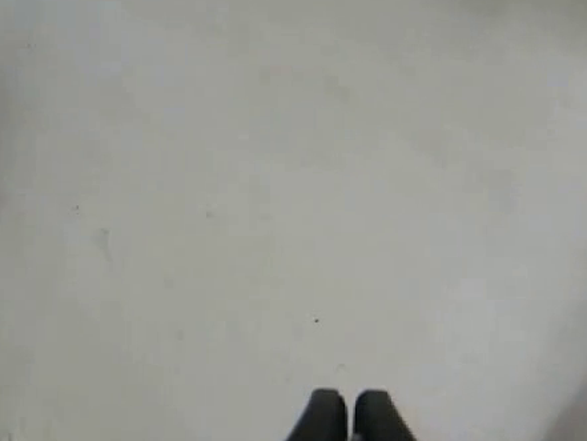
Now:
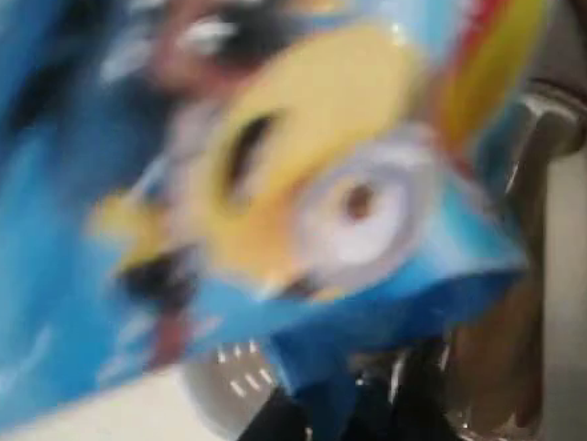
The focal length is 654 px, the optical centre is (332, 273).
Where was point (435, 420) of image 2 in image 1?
on the gripper
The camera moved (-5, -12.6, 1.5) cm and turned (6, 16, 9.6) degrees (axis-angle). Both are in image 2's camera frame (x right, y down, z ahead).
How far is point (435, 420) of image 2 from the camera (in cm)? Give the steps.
In image 1: it moves with the camera, so can't triangulate
Depth by eye ≈ 10.3 cm
